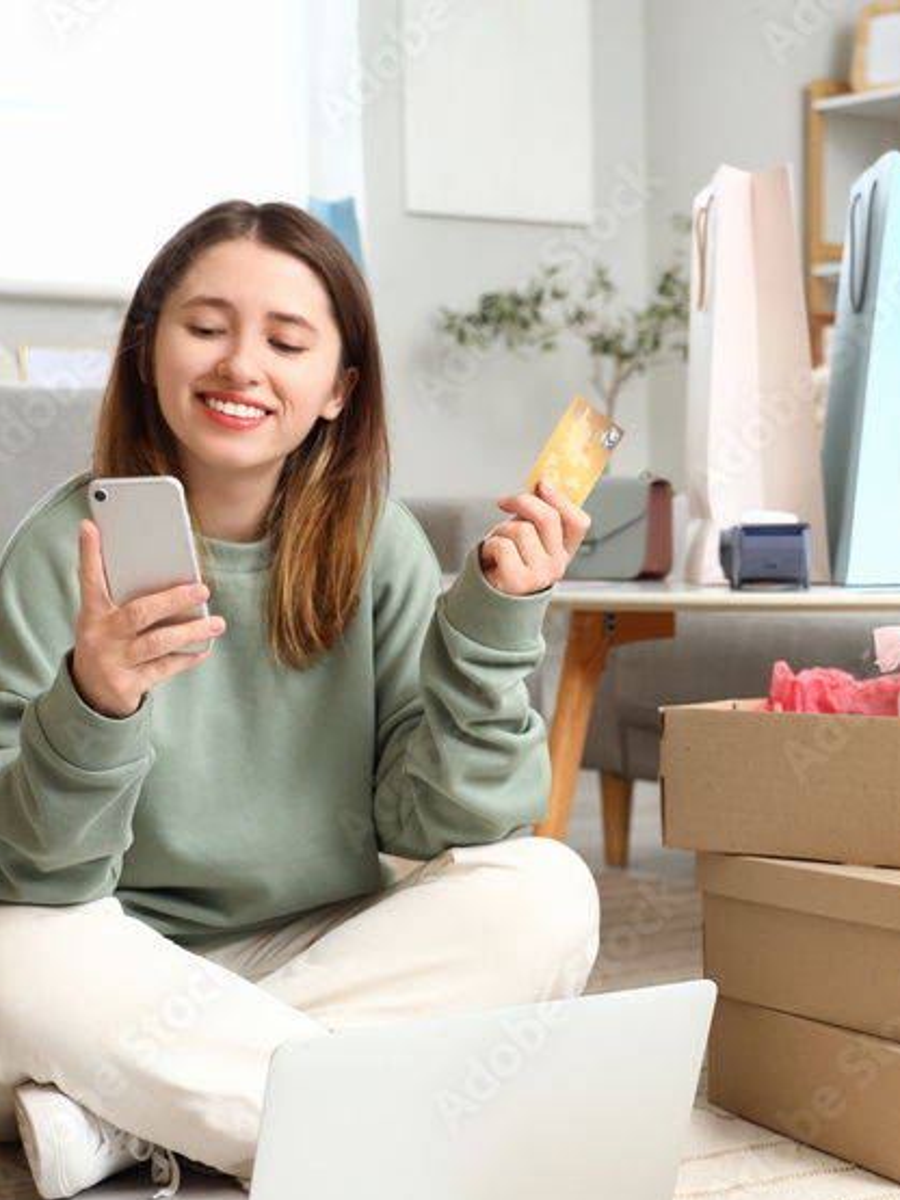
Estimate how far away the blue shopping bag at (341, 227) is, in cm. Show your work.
Endpoints: (308, 202), (364, 267)
Real size ≈ 12.0 cm
Size in pixels = √((364 − 308)² + (267 − 202)²) = 86 px
Focal length ≈ 2090 px
Depth = focal length × real size ÷ size in pixels = 2090 × 12.0 ÷ 86 = 291.6 cm
